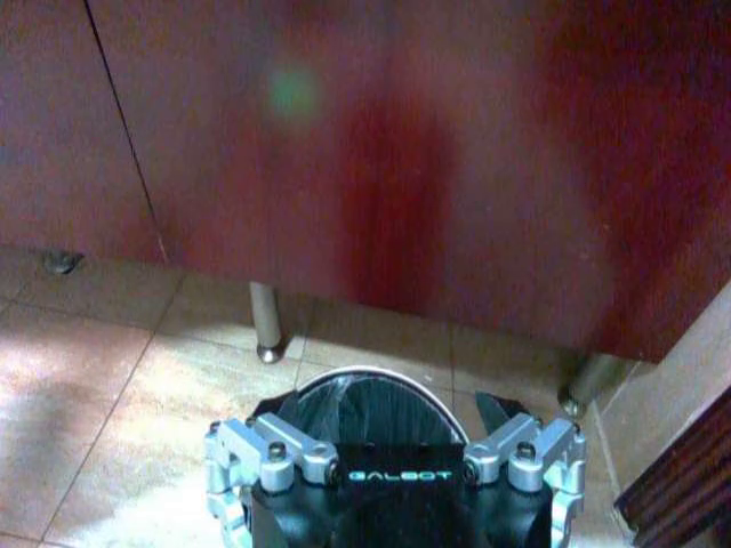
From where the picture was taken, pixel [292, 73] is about 14.9 in away.
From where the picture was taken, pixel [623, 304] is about 18.9 in away.
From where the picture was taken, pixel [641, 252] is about 17.2 in away.
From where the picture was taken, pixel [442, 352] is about 31.5 in away.
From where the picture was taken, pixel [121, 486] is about 24.5 in away.
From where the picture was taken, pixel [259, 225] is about 19.5 in away.
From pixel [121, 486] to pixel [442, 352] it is 24.5 in.
